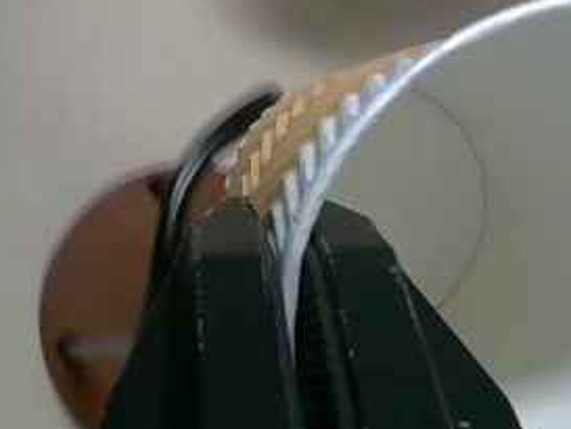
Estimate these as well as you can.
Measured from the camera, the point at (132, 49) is 30.7cm away.
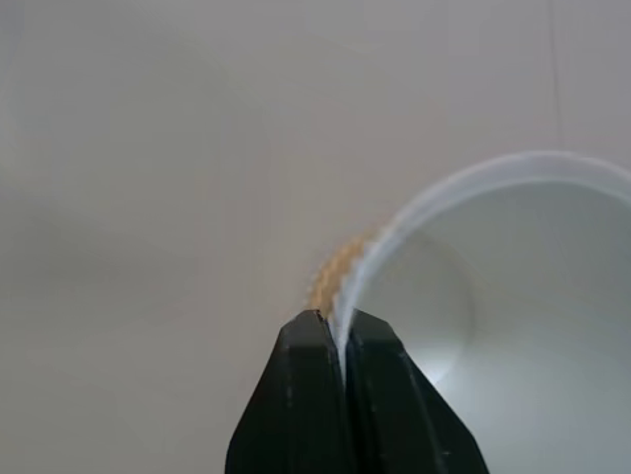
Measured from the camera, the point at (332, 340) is 7.7cm away.
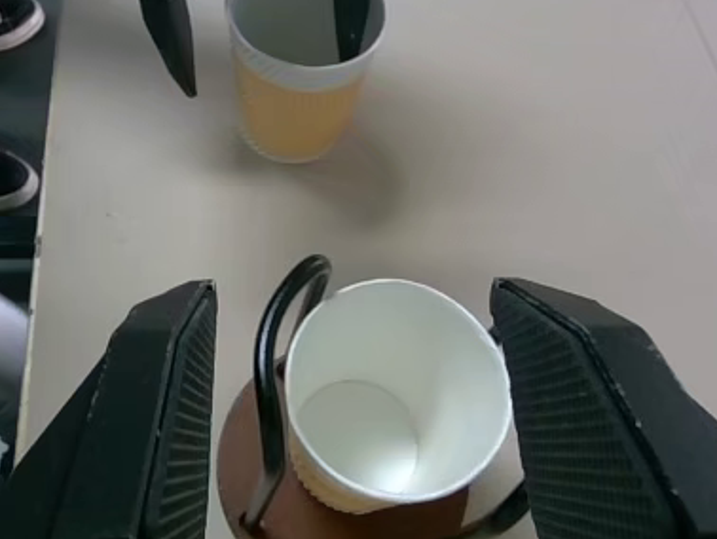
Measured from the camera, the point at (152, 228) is 36.0cm away.
